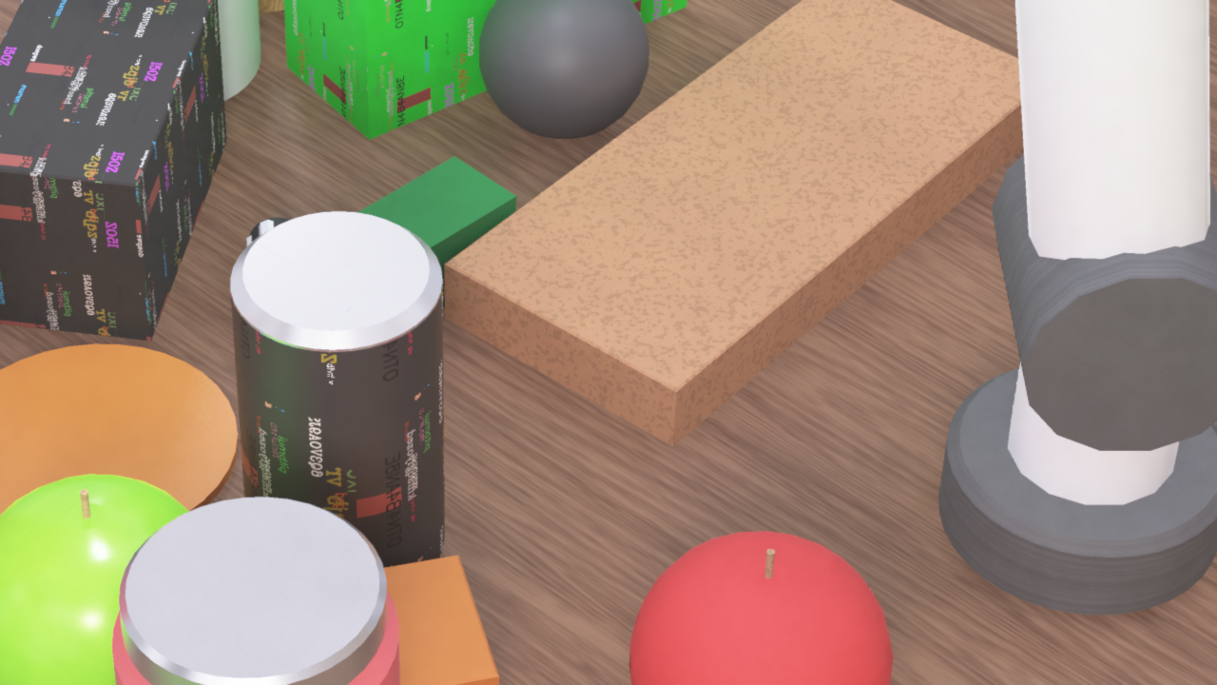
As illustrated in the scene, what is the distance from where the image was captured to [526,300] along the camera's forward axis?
1087mm

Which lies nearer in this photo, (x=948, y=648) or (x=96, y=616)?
(x=96, y=616)

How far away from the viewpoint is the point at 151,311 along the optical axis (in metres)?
1.10

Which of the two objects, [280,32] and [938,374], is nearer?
[938,374]

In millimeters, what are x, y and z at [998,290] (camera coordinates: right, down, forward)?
(146, -19, 1141)

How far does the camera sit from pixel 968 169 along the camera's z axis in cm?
117.2

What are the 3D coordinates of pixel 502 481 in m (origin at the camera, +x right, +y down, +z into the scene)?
(-0.037, 0.048, 1.056)

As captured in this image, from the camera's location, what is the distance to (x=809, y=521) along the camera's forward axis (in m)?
1.04

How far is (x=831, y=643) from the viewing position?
2.988 feet

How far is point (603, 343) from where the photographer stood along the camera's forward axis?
1.07 meters

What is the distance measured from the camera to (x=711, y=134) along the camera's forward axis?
116.3cm

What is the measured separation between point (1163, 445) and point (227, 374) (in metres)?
0.34

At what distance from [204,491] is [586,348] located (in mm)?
142

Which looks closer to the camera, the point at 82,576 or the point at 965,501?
the point at 82,576

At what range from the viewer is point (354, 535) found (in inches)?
34.60

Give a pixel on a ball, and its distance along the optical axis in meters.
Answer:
(564, 63), 1.157 meters

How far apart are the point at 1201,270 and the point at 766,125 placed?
27.1 centimetres

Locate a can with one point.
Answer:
(344, 376)

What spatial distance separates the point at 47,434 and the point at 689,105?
0.928ft
